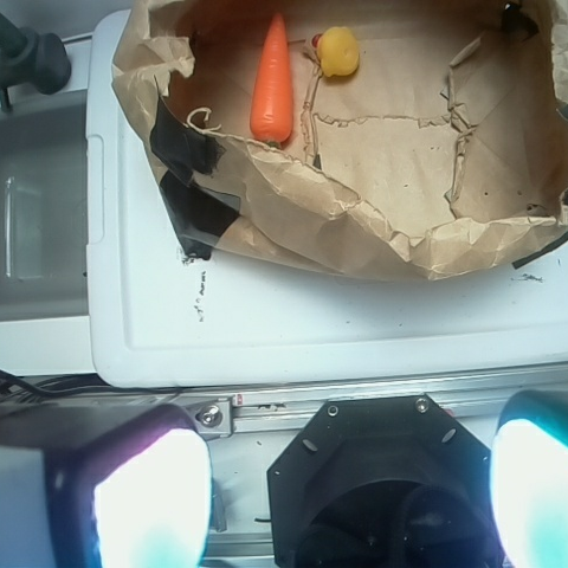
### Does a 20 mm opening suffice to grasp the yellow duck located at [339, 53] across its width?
no

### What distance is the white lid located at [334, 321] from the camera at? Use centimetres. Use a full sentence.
In this image, the depth of the white lid located at [334, 321] is roughly 28.1 cm.

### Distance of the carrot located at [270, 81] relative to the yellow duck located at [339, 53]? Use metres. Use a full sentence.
The vector from the yellow duck located at [339, 53] to the carrot located at [270, 81] has a length of 0.053 m.

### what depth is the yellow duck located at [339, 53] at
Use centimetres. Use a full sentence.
The camera sees the yellow duck located at [339, 53] at a depth of 26.8 cm.

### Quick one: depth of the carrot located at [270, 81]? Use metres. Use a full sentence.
The carrot located at [270, 81] appears at a camera distance of 0.262 m.

